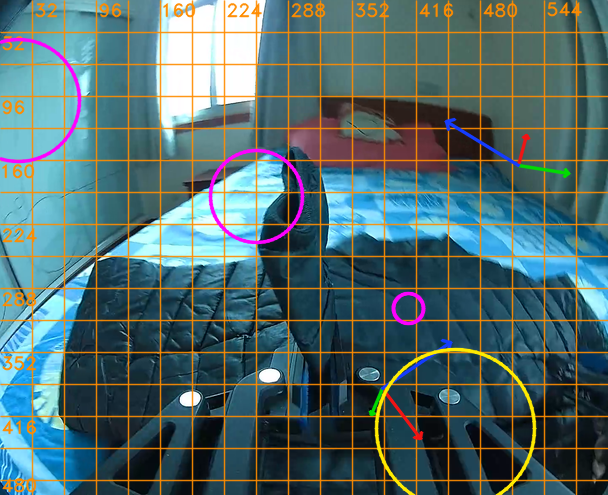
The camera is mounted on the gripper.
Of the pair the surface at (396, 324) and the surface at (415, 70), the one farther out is the surface at (415, 70).
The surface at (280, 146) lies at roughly 1.52 metres from the camera.
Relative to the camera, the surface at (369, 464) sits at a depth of 0.11 metres.
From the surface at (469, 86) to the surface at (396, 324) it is 1.79 metres.
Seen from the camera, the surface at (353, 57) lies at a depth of 1.29 metres.
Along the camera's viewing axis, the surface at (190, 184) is 1.48 metres out.
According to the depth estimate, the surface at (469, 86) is 1.19 metres from the camera.
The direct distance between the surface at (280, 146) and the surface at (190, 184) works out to 0.61 metres.
